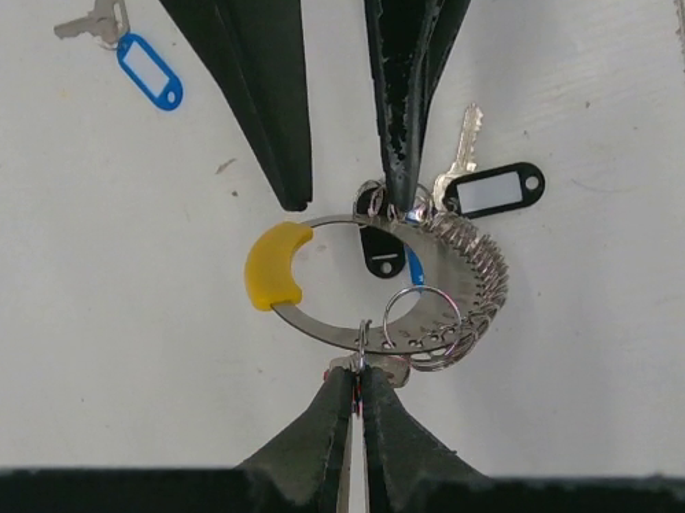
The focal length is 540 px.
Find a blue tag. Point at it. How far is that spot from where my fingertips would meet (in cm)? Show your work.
Where the fingertips would meet: pixel (362, 376), depth ≈ 14.9 cm
Blue tag: pixel (139, 62), depth ≈ 30.5 cm
Forward = object depth - fingertip depth = 30.5 - 14.9 = 15.6 cm
Right of the fingertips ≈ -12.7 cm
Down from the fingertips ≈ -16.1 cm
Straight-line distance = sqrt(forward^2 + right^2 + down^2) = sqrt(15.6^2 + (-12.7)^2 + (-16.1)^2) = 25.8 cm
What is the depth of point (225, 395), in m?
0.36
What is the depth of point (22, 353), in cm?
40.3
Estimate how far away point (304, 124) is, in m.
0.14
